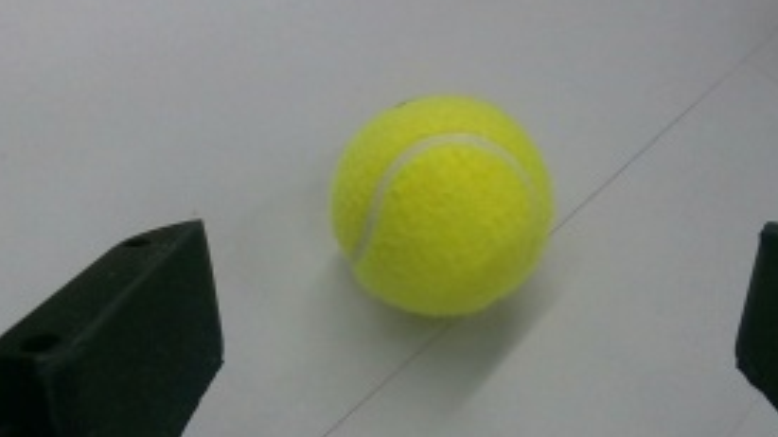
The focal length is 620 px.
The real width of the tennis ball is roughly 6.3 cm.
